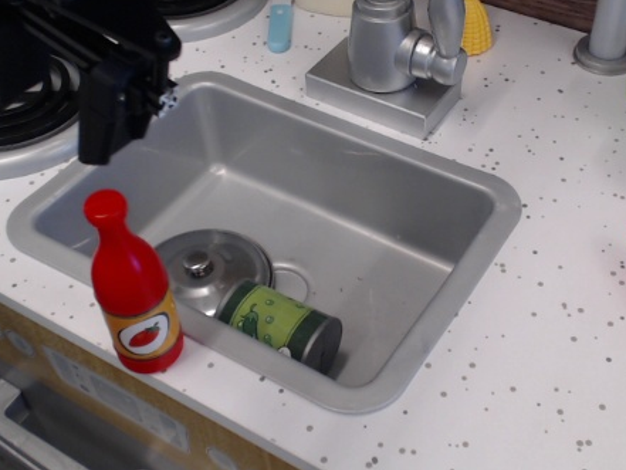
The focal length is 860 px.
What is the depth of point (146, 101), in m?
0.30
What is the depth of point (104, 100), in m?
0.30
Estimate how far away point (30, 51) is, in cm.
34.4
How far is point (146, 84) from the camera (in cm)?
29.9
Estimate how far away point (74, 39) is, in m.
0.30
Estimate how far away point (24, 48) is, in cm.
34.0
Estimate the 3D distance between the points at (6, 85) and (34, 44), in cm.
2.0
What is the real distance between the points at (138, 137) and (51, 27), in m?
0.05
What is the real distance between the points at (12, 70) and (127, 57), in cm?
7.5
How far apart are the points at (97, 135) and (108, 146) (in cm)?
0.6
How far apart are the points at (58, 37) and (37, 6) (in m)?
0.02
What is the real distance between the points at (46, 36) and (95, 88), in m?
0.03
